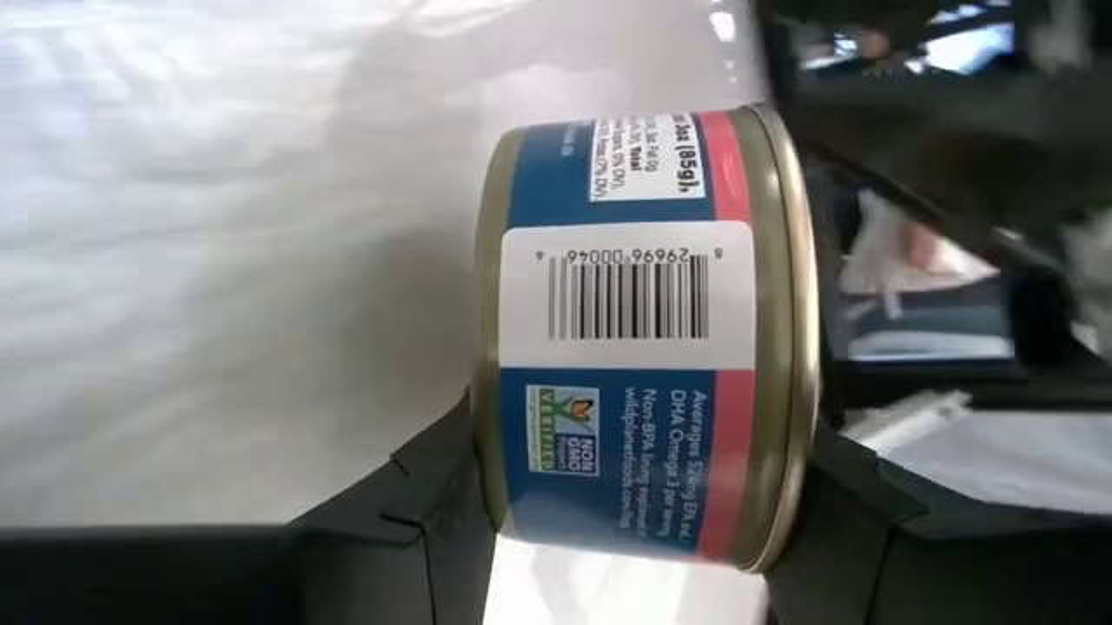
max dimension of the can at pixel (647, 381) (mm): 68
gripper opening for the can at pixel (647, 381) (mm): 44
measured depth of the can at pixel (647, 381) (mm): 74
